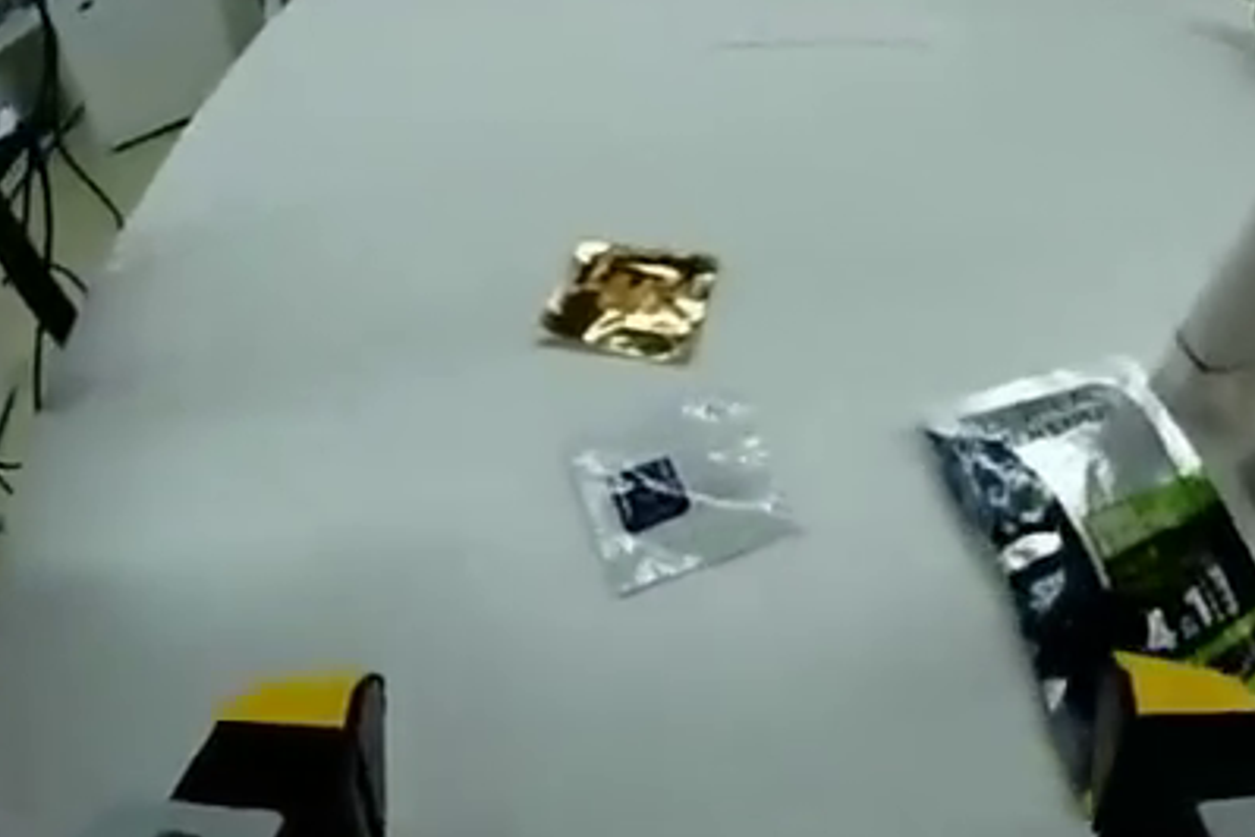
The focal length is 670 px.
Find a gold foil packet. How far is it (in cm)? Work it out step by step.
Location: (633, 303)
Endpoints: (564, 286), (706, 314)
Apparent span = sqrt((706 - 564)^2 + (314 - 286)^2) = 145 px
Physical span: about 6.3 cm
Distance = focal length * physical span / apparent span = 670 * 6.3 / 145 = 29.1 cm
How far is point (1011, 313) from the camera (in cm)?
28.1
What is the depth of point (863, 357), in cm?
26.1
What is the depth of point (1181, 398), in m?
0.239
